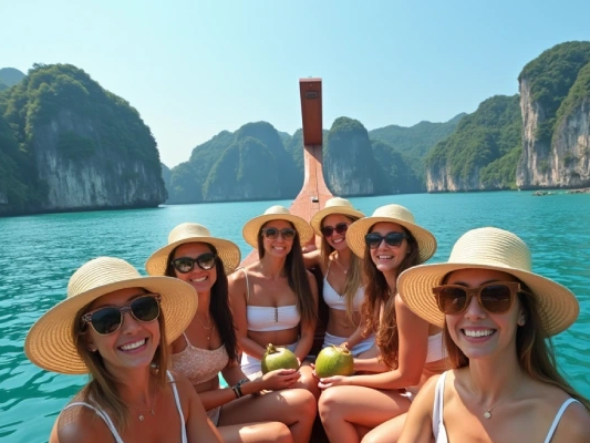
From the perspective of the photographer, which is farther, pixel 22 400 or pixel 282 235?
pixel 22 400

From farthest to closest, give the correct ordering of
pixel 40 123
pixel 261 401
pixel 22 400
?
pixel 40 123 → pixel 22 400 → pixel 261 401

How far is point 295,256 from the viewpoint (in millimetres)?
3072

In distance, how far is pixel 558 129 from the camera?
69.4m

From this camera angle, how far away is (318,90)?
222 inches

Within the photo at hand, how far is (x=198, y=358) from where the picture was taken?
235 centimetres

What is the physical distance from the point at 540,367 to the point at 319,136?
5164mm

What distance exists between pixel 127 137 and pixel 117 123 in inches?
128

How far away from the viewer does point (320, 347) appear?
3.26m

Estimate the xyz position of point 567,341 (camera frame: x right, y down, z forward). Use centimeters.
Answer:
(353, 156, 584)

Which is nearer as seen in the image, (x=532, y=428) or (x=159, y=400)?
(x=532, y=428)

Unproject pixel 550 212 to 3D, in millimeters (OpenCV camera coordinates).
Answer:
(15769, -579, 27779)

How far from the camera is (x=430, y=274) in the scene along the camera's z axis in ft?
5.14

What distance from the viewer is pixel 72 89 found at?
70073 mm

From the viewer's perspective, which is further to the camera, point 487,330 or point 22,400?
point 22,400

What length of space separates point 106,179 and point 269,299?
7171cm

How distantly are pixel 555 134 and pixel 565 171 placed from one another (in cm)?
683

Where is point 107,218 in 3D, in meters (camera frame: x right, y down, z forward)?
(-18.50, -0.27, 45.05)

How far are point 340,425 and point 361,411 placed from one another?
0.40ft

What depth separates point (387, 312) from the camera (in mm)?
2418

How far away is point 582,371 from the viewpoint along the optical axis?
16.3 ft

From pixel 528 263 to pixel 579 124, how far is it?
7776 cm

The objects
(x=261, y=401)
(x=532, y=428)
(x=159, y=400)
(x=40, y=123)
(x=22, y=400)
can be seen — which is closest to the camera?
(x=532, y=428)
